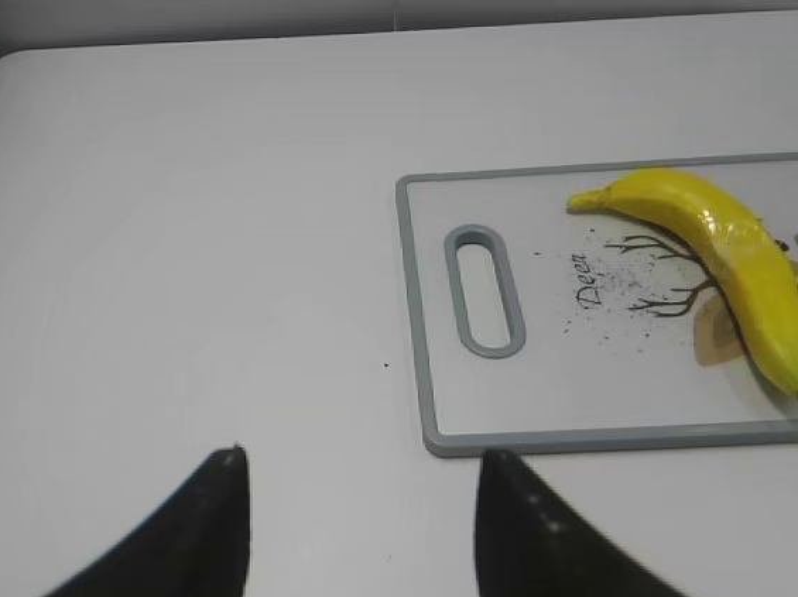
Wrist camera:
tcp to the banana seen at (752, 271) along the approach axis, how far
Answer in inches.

around 11.2 in

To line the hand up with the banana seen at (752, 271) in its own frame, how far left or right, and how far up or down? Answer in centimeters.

right by 22.5 cm; down by 4.2 cm

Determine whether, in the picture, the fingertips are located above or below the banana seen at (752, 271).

below

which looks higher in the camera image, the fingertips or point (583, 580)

the fingertips

